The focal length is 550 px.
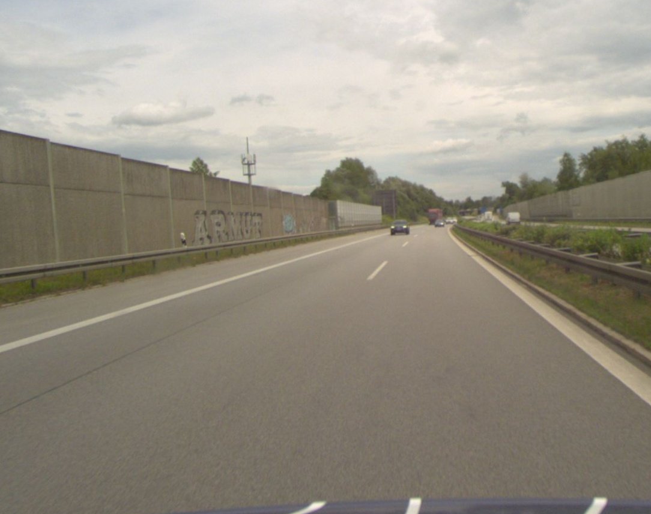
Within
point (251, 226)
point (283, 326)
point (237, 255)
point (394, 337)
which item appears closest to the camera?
point (394, 337)

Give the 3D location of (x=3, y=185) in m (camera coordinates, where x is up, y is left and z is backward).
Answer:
(1.93, 8.22, -15.99)

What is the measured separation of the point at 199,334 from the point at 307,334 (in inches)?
67.7

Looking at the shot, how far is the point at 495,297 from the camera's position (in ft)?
35.2

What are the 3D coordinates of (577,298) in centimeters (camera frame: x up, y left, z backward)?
(-73, -446, -902)

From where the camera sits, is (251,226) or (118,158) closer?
(118,158)

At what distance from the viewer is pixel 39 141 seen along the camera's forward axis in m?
17.4

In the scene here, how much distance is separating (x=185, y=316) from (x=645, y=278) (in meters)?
7.83

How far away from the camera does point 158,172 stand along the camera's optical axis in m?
24.6

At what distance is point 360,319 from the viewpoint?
940 cm

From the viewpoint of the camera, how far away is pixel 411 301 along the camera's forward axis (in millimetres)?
10918

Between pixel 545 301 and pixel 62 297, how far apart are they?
11465 millimetres

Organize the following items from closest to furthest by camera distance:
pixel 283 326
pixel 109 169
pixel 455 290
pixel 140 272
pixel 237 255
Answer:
1. pixel 283 326
2. pixel 455 290
3. pixel 140 272
4. pixel 109 169
5. pixel 237 255

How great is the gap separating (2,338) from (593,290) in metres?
9.79

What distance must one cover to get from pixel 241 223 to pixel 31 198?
17902 mm

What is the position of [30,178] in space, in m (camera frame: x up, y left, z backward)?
(2.28, 8.05, -16.97)

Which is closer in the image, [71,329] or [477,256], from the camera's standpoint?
[71,329]

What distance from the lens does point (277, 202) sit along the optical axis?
43.2 meters

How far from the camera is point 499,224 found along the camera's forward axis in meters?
29.8

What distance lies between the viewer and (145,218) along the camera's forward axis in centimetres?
2305

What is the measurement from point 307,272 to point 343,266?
6.09ft

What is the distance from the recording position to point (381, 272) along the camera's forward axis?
673 inches

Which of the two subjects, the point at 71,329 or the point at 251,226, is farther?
the point at 251,226
